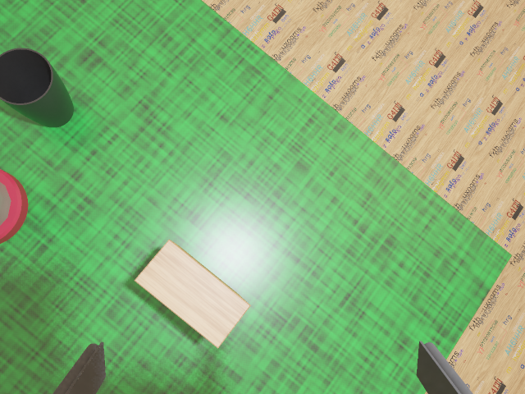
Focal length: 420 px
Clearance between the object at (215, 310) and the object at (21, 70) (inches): 7.5
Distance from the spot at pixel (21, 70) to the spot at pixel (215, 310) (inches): 13.0
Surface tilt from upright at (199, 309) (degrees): 90
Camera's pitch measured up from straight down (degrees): 12
